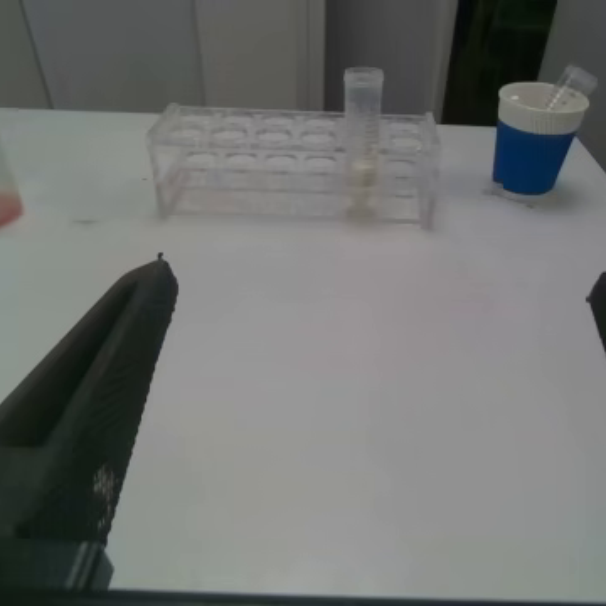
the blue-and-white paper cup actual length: 103 mm
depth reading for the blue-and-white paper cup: 473 mm
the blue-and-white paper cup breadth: 64 mm
